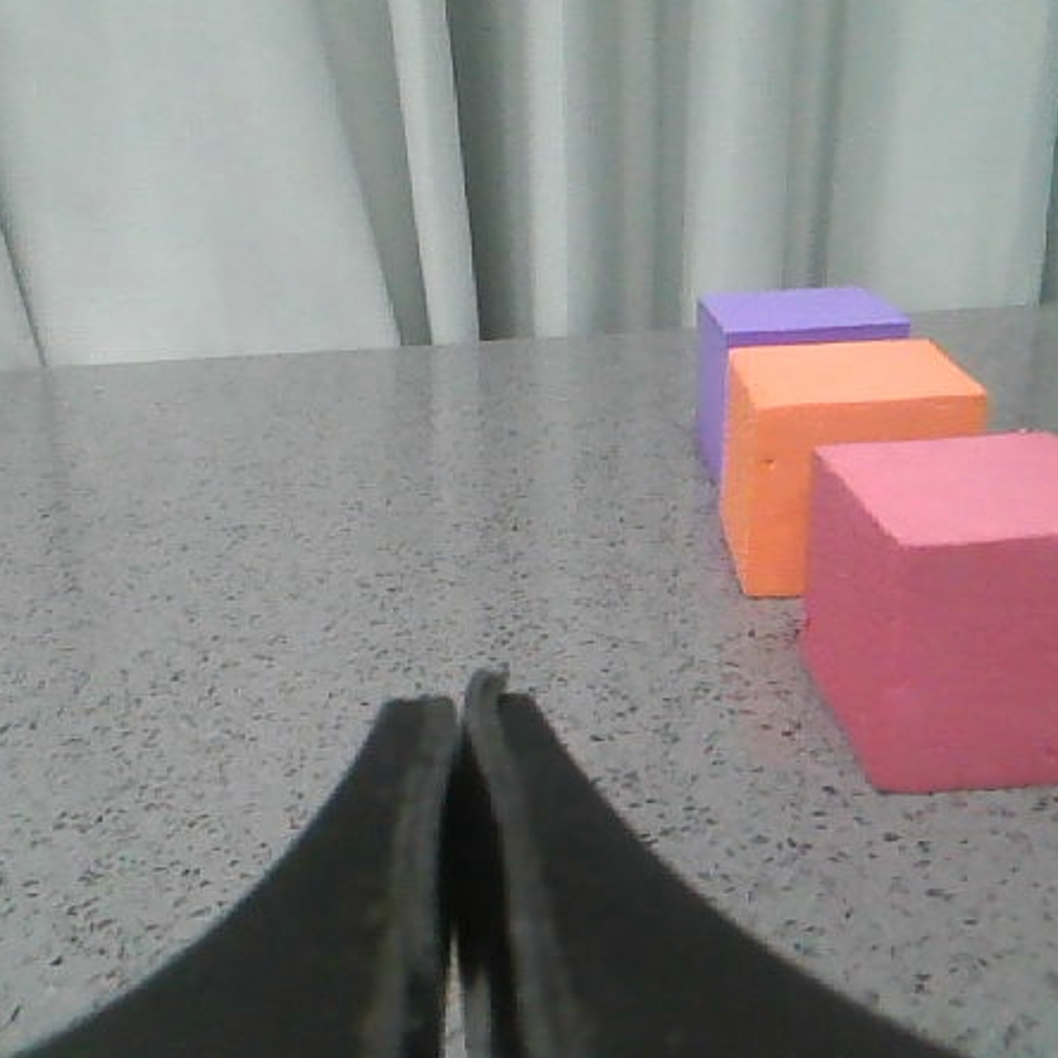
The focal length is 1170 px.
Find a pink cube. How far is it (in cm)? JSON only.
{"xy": [994, 580], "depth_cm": 23.3}
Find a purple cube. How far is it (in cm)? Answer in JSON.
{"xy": [778, 315], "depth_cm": 41.1}
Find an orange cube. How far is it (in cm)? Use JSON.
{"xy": [799, 399], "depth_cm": 32.3}
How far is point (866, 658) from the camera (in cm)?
25.6
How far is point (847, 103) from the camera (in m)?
0.631
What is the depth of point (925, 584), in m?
0.234
